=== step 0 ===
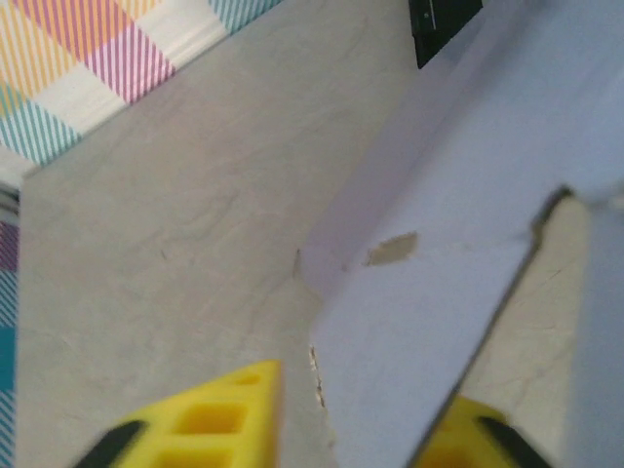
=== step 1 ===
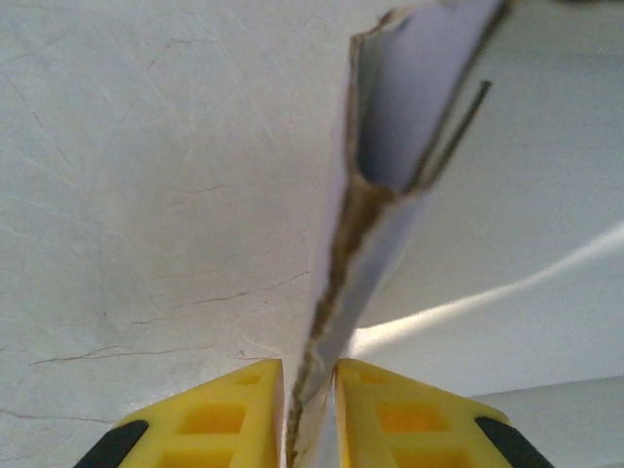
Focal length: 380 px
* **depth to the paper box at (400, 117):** 12.8 centimeters
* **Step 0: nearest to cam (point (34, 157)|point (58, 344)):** Point (58, 344)
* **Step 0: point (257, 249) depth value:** 37.0 centimeters
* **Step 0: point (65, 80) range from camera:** 49.1 centimeters
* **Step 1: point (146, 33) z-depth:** 10.3 centimeters
